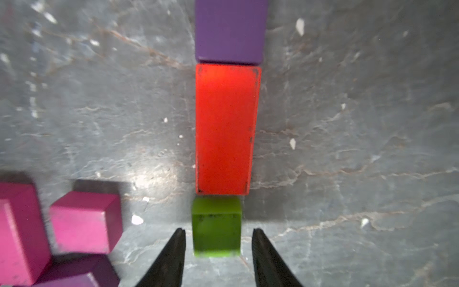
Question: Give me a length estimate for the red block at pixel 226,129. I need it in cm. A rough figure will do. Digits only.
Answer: 6

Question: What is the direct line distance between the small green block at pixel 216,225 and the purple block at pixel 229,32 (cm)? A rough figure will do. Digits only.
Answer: 9

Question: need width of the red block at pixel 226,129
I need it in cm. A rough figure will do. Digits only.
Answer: 3

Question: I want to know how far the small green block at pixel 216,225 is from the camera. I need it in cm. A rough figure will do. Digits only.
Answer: 9

